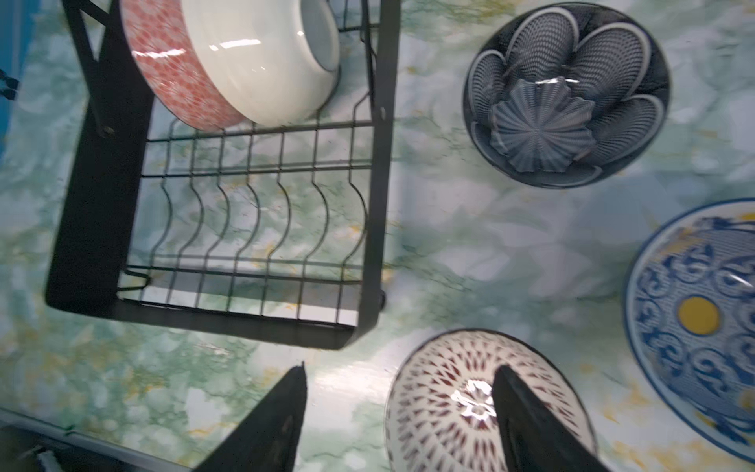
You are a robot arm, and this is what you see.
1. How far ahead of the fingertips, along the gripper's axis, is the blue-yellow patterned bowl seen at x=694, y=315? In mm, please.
The approach depth from the fingertips to the blue-yellow patterned bowl seen at x=694, y=315 is about 71 millimeters.
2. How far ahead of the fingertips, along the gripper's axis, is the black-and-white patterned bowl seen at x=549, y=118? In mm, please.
The approach depth from the fingertips to the black-and-white patterned bowl seen at x=549, y=118 is about 152 millimeters.
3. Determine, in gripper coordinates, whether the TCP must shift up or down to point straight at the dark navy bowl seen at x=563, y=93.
In the end effector's frame, the vertical direction toward the dark navy bowl seen at x=563, y=93 is up.
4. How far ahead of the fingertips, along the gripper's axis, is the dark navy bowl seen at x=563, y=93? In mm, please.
The approach depth from the fingertips to the dark navy bowl seen at x=563, y=93 is about 155 millimeters.
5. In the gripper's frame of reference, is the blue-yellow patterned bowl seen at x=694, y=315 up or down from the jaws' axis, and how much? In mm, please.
The up/down offset of the blue-yellow patterned bowl seen at x=694, y=315 from the tool axis, in gripper coordinates, is 36 millimeters down.
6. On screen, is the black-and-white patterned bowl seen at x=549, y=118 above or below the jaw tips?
In the image, the black-and-white patterned bowl seen at x=549, y=118 is above the jaw tips.
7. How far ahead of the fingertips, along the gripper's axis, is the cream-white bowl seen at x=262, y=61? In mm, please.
The approach depth from the fingertips to the cream-white bowl seen at x=262, y=61 is about 142 millimeters.
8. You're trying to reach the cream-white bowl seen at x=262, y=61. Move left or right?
For alignment with the cream-white bowl seen at x=262, y=61, the direction of travel is left.
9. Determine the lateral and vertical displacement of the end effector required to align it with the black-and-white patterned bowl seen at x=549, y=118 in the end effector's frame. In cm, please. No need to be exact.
To line the gripper up with the black-and-white patterned bowl seen at x=549, y=118 in its own frame, it should move 12 centimeters to the right and 7 centimeters up.
